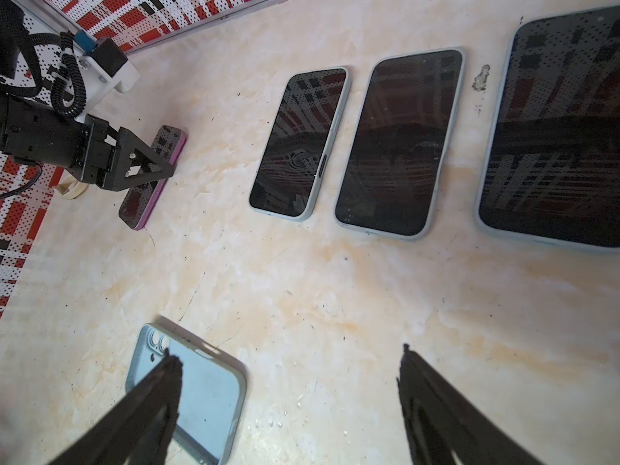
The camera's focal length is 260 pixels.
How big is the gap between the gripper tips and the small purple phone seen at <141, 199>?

360 mm away.

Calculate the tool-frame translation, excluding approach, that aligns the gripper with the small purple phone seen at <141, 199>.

Move 208 mm left and 47 mm down.

